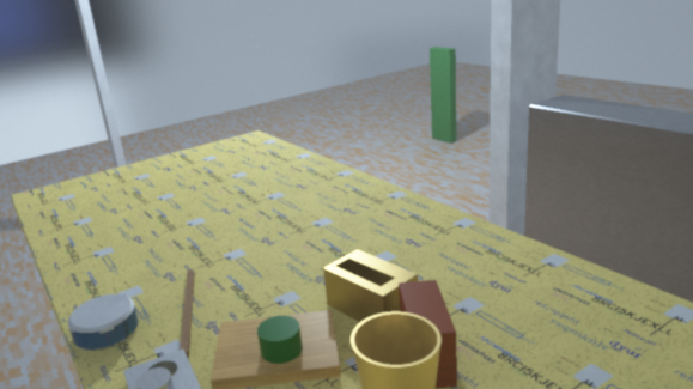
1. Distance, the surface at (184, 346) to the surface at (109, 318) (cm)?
approx. 11.0 cm
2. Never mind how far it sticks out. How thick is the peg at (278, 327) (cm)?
approx. 5.0 cm
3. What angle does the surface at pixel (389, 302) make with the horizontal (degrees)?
approx. 90°
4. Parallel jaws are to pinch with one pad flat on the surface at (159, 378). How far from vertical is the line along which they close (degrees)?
approx. 1°
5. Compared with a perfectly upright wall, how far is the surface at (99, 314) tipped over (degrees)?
approx. 90°
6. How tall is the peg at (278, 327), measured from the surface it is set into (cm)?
approx. 3.1 cm
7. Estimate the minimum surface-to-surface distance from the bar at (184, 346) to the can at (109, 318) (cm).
approx. 6.1 cm
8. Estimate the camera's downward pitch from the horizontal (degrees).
approx. 23°
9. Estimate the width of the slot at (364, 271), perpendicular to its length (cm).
approx. 2.8 cm
